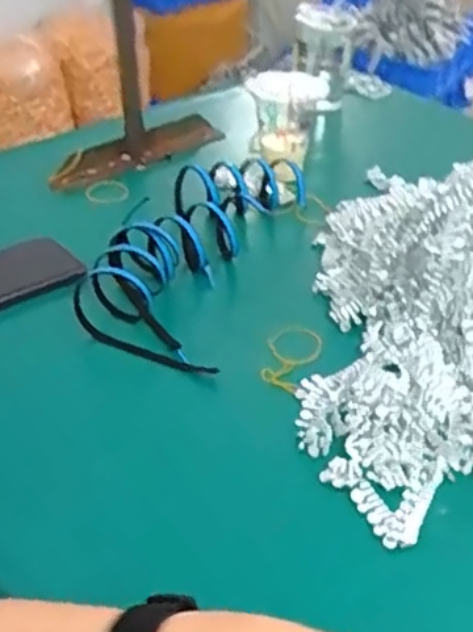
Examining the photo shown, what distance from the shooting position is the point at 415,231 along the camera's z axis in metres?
0.69

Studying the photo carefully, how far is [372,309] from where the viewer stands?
0.72 meters

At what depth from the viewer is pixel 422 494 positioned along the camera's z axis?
55.9 centimetres

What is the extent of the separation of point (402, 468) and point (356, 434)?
0.149 feet

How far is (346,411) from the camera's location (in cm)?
62.0

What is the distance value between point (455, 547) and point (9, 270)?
0.52 meters

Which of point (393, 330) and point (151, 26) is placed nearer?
point (393, 330)

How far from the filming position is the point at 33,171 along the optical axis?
3.174 feet

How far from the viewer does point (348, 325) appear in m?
0.73

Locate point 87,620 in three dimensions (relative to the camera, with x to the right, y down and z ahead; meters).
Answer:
(-0.055, 0.115, 0.290)

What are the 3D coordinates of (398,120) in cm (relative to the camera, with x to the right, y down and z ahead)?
(24.4, -28.4, 119.0)

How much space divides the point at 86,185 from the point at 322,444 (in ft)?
1.75

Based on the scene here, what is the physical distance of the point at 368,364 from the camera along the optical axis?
2.222 ft

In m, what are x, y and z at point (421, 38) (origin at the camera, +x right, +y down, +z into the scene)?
(0.588, -0.856, 2.546)

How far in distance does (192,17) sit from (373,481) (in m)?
2.47

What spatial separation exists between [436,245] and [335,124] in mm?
532

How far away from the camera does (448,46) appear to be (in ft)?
8.93

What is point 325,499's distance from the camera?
0.58m
